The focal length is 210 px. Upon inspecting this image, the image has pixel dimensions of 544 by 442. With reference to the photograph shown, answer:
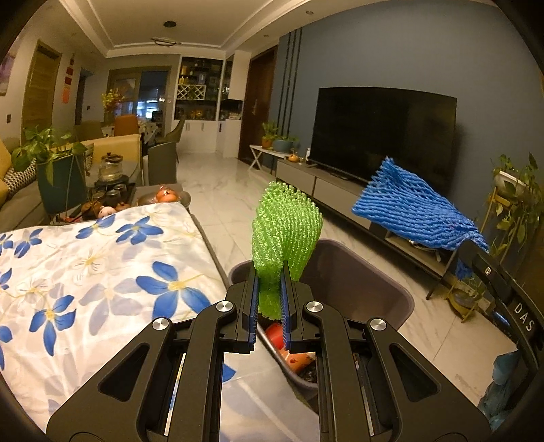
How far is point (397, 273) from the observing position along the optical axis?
3.896 feet

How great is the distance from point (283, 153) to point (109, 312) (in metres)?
2.486

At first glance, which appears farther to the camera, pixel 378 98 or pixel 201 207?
pixel 201 207

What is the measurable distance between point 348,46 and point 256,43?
2.229m

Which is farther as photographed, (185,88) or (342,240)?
(185,88)

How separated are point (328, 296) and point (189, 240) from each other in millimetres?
308

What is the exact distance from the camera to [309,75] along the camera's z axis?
7.003 feet

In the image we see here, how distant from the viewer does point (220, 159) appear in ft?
12.956

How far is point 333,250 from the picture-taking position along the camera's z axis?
0.395 meters

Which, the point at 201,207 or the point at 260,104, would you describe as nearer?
the point at 201,207

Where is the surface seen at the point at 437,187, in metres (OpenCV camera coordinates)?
(1.121, -0.197, 1.049)

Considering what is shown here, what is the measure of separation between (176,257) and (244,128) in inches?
165.29

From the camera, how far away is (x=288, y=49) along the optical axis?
236.8cm

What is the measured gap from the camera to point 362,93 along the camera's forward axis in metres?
1.426

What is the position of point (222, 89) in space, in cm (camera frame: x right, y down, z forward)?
(-108.0, -289.1, 399.1)

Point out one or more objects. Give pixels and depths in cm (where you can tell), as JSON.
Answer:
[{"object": "green foam net", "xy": [286, 231]}, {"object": "grey trash bin", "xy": [391, 292], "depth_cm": 28.7}]

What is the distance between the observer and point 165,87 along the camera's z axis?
353.5cm

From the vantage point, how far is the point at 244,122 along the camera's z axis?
3.995 m
